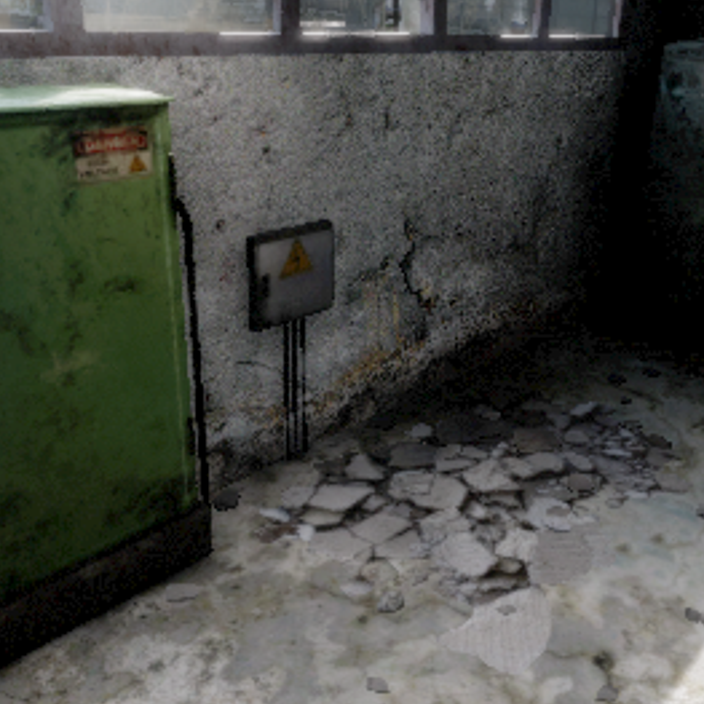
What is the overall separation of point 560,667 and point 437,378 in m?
3.22

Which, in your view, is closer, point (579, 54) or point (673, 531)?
point (673, 531)

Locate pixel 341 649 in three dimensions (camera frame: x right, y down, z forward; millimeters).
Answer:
(-15, 1475, 4322)

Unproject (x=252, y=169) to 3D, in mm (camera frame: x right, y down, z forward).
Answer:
(-510, -1036, 5101)

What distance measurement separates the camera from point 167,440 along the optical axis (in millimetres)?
4635

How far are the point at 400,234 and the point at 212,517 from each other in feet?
7.57

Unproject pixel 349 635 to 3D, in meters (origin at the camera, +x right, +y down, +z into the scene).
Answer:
(0.03, 1.44, 4.41)

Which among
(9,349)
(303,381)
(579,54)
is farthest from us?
(579,54)

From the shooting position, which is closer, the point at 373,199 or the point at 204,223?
the point at 204,223

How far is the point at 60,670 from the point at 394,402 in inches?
123

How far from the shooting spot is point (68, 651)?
14.5 ft

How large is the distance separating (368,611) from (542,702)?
3.47 ft

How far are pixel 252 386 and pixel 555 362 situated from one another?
3065 millimetres

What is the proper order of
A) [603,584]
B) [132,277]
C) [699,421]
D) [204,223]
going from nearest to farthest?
1. [132,277]
2. [603,584]
3. [204,223]
4. [699,421]

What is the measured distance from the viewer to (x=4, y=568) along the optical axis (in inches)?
166

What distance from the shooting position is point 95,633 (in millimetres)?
4517

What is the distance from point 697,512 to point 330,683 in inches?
104

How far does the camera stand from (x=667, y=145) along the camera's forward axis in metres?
7.24

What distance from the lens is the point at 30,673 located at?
14.1 ft

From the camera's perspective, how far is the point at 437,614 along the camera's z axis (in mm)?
4521

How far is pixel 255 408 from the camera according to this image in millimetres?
5680

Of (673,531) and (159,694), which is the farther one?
(673,531)

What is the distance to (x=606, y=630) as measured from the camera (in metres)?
4.34
